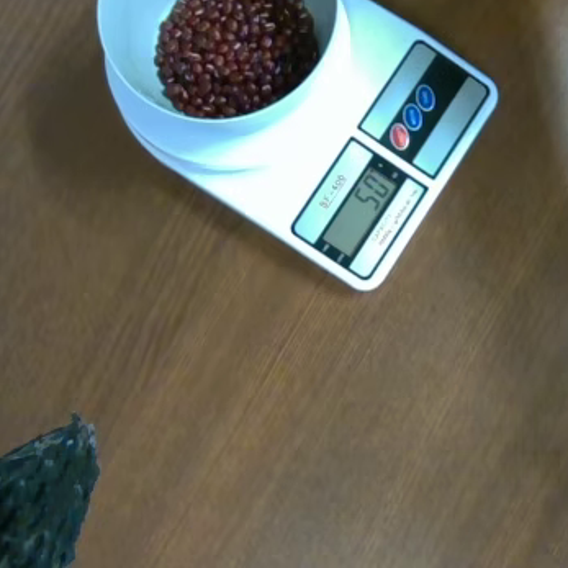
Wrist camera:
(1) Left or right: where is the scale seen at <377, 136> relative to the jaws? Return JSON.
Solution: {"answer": "right"}
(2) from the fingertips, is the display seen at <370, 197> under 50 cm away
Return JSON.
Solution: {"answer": true}
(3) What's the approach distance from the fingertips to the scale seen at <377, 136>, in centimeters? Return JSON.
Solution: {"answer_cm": 25.0}
